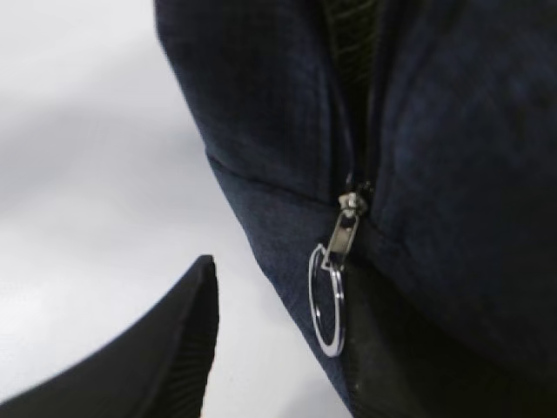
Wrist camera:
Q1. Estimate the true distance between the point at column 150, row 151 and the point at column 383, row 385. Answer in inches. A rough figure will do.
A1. 7 inches

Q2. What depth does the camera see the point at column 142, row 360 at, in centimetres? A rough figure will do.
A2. 7 centimetres

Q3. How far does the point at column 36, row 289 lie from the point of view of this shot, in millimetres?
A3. 194 millimetres

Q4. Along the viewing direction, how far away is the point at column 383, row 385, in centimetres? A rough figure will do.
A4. 8 centimetres

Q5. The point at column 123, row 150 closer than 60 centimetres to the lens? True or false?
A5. true

